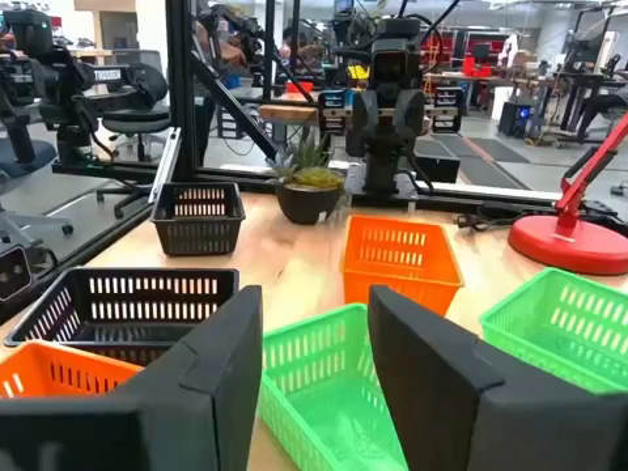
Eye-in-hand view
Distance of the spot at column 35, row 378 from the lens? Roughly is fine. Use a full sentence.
Along the camera's viewing axis, the spot at column 35, row 378 is 26 cm out.
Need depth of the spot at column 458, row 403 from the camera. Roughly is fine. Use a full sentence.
The depth of the spot at column 458, row 403 is 7 cm.
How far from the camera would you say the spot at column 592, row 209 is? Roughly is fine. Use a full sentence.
The image puts the spot at column 592, row 209 at a depth of 75 cm.
